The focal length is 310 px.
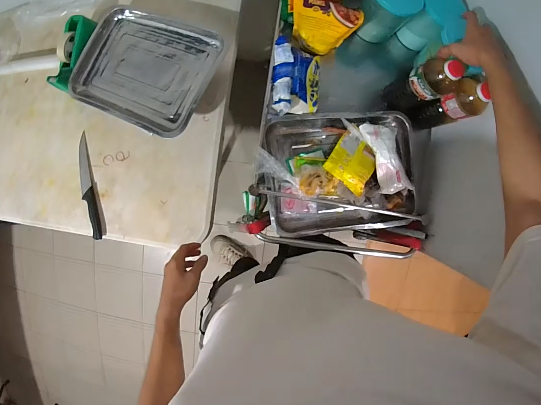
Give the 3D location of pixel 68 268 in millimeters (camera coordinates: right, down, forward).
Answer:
(-1157, 351, 1447)

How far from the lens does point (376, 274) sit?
148.1 cm

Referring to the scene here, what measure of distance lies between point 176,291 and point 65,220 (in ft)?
1.455

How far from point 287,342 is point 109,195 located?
60.4cm

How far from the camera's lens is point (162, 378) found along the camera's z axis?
0.411 metres

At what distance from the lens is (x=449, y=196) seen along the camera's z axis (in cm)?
63.3

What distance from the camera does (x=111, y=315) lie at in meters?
1.505

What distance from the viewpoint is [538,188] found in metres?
0.245

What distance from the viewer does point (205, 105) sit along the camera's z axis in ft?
2.138

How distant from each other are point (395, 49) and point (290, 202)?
49.9cm

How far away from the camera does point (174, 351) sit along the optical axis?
0.454 m

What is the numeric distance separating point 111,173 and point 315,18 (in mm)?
589

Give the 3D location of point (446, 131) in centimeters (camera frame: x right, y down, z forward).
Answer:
(44.1, -18.8, 66.4)

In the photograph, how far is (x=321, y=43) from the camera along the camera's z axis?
2.004 feet

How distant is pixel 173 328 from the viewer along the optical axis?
0.469 metres

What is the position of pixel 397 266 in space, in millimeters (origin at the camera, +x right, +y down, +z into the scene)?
(670, 317, 1478)
